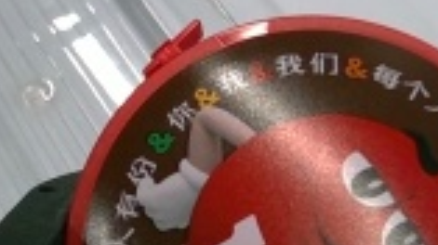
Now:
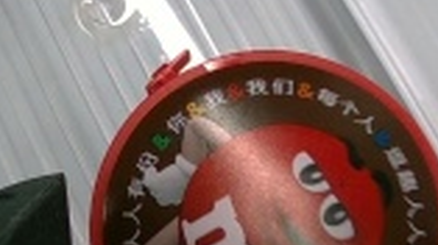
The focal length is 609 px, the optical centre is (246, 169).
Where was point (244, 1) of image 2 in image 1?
[130, 77]
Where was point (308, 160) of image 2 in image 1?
moved
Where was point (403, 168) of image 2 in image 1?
moved
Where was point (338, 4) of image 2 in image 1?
hidden
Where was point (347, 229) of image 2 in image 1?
moved
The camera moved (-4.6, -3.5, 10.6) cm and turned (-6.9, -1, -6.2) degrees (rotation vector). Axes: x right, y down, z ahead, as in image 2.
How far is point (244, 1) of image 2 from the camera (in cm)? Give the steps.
In image 1: (130, 77)
Lens distortion: small
Without the rotation = (130, 77) rotated by (6.9, 1, 6.2) degrees = (153, -11)
Parallax in x = 153 - 244 = -91 px
Pixels from centre = 153 - 246 = -93 px
Depth = (focal length * move right - pixels from centre * move ahead) / parallax = (609 * (-4.6) - (-93) * 10.6) / (-91) = (-2801.4 - (-985.8)) / (-91) = -1815.6 / (-91) = 20.0 cm
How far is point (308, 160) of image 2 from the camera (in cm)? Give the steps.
In image 1: it moved, so can't triangulate
Estimated depth ≈ 10.7 cm
